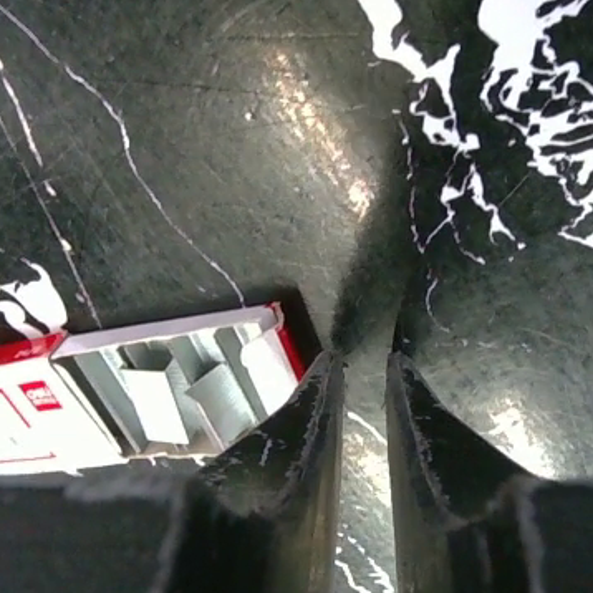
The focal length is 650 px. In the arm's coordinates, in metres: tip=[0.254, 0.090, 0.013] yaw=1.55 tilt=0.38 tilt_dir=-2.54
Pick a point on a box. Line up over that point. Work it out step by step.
Box: pixel (88, 390)
Spot straight below the gripper: (372, 357)
Gap right in the image ≈ -0.073 m
Gap up in the image ≈ -0.015 m
Image right, in the arm's axes = (cos(yaw), sin(yaw)) = (cos(1.55), sin(1.55)) = (0.021, 1.000)
Image up, in the arm's axes = (-sin(yaw), cos(yaw)) = (-1.000, 0.021)
Move = gap right × image right + gap up × image up = -0.073 × (0.021, 1.000) + (-0.015) × (-1.000, 0.021) = (0.013, -0.073) m
New position = tip + move = (0.254, 0.090) + (0.013, -0.073) = (0.267, 0.017) m
Length of the move = √(0.013² + (-0.073)²) = 0.074 m
Lined up to begin with (within 0.02 m)? 0.074 ≥ 0.02, so no
